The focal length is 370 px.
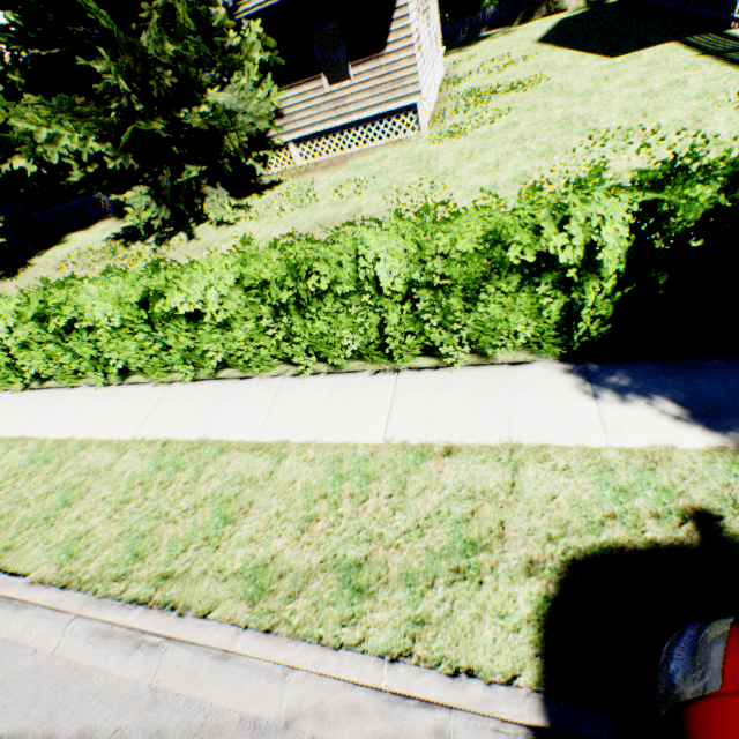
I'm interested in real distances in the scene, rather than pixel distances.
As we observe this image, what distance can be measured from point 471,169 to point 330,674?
1040 cm

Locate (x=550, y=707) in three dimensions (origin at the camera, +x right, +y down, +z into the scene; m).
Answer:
(1.19, 2.22, 2.43)

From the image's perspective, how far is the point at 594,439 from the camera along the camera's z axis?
3.60 meters

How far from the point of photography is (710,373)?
3730 mm

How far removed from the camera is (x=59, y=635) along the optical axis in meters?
3.86

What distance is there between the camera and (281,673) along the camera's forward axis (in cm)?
308

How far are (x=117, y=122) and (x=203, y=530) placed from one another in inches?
431

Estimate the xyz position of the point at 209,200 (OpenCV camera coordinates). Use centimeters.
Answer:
(-503, -533, 1163)

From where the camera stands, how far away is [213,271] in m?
4.91

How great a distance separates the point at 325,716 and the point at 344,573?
0.97m

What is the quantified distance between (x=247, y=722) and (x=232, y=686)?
11.7 inches

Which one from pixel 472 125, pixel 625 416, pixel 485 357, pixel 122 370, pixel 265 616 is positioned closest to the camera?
pixel 265 616

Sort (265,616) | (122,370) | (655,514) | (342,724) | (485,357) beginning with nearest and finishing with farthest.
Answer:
(342,724) → (655,514) → (265,616) → (485,357) → (122,370)

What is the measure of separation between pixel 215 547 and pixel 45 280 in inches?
242

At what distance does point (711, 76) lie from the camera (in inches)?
364

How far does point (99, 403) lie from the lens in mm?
6523

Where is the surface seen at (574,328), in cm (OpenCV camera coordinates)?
(251, -50, 452)

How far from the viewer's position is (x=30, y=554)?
4562mm

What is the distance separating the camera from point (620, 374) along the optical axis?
13.1 ft

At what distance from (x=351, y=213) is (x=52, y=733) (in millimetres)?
9999

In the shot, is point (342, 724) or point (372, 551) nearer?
point (342, 724)

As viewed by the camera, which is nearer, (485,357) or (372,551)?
(372,551)

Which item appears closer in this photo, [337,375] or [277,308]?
[277,308]
